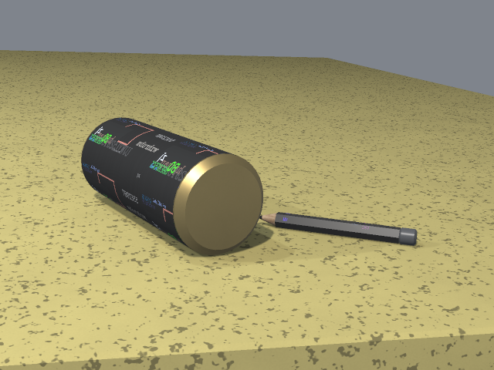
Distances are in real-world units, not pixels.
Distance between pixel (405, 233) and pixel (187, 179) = 12.7cm
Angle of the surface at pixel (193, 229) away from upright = 1 degree
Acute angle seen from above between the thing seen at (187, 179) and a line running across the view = 57 degrees
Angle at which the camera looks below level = 14 degrees
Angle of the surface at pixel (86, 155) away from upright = 12 degrees
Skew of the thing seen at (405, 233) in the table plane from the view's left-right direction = 18 degrees
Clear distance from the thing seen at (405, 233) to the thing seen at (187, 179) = 2.5cm
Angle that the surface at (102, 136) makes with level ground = 46 degrees
